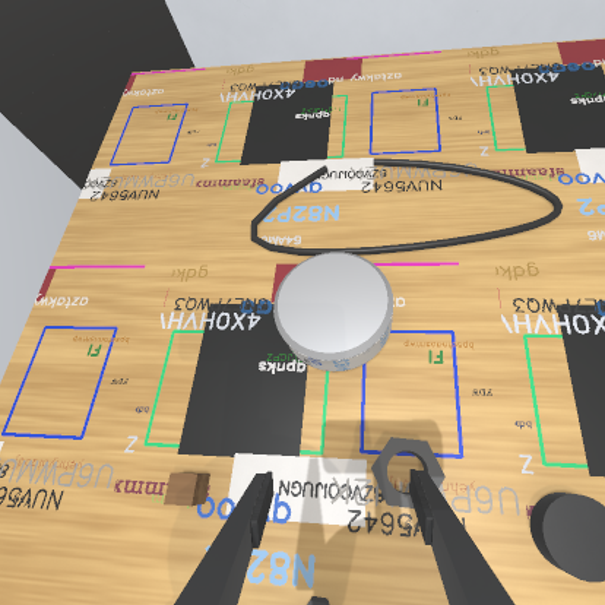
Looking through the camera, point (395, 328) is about 258 mm away.
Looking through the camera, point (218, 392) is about 264 mm away.
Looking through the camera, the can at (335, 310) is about 236 mm away.
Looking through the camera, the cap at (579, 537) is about 161 mm away.
